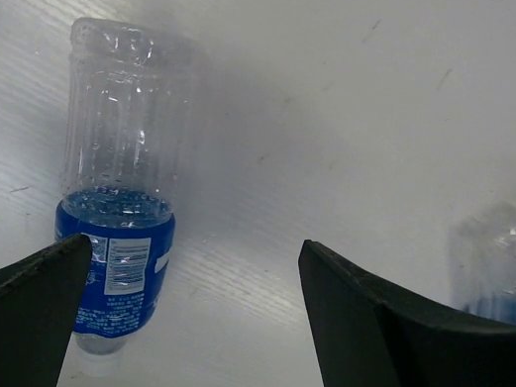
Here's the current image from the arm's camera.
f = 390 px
The vertical direction in the picture that takes the label to the bottle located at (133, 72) is up.
Horizontal centring requires the bottle to move toward the right.
